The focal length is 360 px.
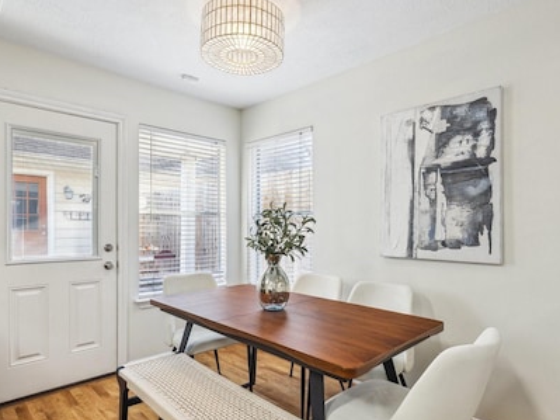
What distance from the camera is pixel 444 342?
226cm

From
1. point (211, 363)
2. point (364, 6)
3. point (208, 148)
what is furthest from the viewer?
point (208, 148)

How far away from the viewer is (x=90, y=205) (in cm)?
290

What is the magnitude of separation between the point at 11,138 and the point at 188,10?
1.54 meters

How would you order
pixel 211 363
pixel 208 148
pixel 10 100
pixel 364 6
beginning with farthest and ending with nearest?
pixel 208 148 → pixel 211 363 → pixel 10 100 → pixel 364 6

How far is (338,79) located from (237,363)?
8.52 feet

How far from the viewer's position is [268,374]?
2.89 meters

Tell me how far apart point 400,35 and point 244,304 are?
6.57 feet

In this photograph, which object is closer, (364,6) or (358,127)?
(364,6)

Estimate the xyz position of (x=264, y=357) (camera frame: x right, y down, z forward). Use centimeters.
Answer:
(-14, 138, 325)

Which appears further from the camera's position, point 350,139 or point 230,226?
point 230,226

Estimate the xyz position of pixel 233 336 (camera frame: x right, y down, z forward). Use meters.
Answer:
(-0.21, 0.57, 1.58)

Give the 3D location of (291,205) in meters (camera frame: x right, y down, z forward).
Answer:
(0.11, -0.03, 3.42)

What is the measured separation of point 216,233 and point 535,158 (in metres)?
2.76

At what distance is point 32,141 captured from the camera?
105 inches

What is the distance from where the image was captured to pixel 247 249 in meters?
3.84

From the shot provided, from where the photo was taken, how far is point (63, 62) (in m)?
2.80

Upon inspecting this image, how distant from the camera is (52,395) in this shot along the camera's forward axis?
2.54 metres

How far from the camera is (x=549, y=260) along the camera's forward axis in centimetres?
188

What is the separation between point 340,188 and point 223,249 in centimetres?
147

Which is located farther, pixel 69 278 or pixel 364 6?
pixel 69 278

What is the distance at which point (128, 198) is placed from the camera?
3.07 m

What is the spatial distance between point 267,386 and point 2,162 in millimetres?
2457
